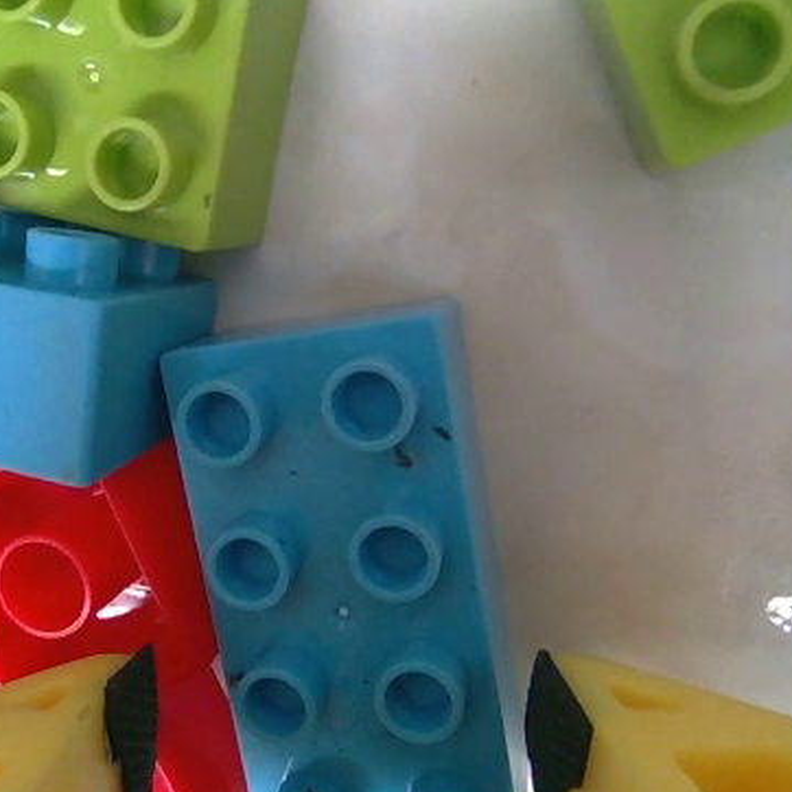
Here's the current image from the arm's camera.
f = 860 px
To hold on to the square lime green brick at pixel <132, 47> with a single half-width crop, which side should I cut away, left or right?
right
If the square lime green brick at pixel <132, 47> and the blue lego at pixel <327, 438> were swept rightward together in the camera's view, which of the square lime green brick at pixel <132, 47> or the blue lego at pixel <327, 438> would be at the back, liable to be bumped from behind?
the square lime green brick
